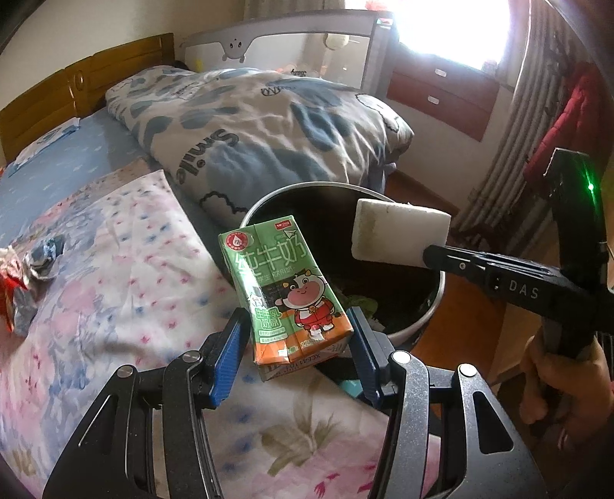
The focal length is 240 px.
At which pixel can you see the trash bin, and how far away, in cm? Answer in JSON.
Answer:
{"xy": [415, 326], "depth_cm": 15.4}

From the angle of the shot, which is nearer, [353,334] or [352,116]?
[353,334]

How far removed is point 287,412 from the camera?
127mm

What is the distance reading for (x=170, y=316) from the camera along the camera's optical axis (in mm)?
169

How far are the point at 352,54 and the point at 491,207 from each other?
1.079m

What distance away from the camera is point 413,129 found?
4.059ft

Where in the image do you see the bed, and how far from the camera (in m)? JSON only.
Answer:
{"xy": [115, 292], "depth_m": 0.177}

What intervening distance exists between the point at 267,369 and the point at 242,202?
0.292 m

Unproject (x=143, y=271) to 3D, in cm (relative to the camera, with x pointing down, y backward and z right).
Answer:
(1.9, -19.6, -14.8)

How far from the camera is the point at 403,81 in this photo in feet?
3.552

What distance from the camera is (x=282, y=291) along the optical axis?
117 mm

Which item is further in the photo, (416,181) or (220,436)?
(416,181)

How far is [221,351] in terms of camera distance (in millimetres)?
81

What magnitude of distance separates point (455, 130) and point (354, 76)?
0.815 metres

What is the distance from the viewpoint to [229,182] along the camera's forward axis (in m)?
0.353

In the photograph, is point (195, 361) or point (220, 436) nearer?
point (195, 361)

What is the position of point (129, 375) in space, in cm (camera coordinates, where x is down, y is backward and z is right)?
(4.4, -6.0, -5.9)

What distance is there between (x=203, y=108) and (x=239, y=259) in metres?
0.565

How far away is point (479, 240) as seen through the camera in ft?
3.583
